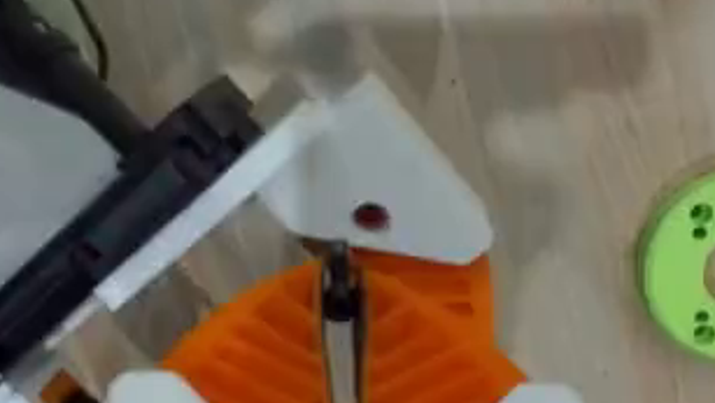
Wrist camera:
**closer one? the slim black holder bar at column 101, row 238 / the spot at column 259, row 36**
That would be the slim black holder bar at column 101, row 238.

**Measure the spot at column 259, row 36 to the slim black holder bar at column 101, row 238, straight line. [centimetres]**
20.4 cm

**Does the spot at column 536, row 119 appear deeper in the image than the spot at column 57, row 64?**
Yes

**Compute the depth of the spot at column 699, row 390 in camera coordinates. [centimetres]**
Somewhere near 42.3 cm.

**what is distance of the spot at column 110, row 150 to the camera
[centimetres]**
21.6 cm or so.

